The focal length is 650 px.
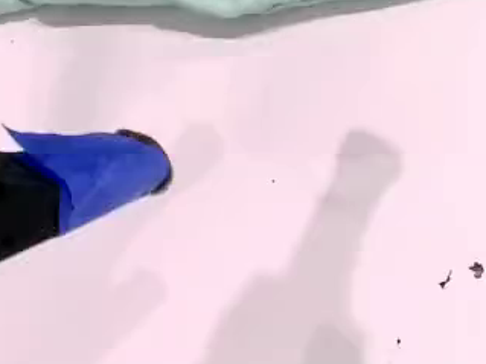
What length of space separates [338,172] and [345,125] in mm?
14

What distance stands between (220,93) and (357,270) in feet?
0.23

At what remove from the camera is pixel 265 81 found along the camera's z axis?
0.18 metres

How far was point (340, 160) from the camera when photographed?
0.552ft

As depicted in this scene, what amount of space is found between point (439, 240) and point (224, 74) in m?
0.08

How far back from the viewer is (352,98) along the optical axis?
0.17m

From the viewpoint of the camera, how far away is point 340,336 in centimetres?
15.8

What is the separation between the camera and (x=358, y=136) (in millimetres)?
167

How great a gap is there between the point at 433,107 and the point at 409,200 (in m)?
0.03

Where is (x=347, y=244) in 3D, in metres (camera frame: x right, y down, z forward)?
(0.026, 0.017, 0.162)

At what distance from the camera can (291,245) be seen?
0.558 ft

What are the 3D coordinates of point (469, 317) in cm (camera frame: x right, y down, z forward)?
(4.9, 3.2, 14.4)

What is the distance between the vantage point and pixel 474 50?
0.16 m

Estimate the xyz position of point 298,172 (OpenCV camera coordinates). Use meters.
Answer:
(0.015, -0.003, 0.174)

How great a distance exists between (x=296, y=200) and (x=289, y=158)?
0.01 metres

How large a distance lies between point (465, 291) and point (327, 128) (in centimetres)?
5.7

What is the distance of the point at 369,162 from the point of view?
164 mm

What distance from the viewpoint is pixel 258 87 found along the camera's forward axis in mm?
186
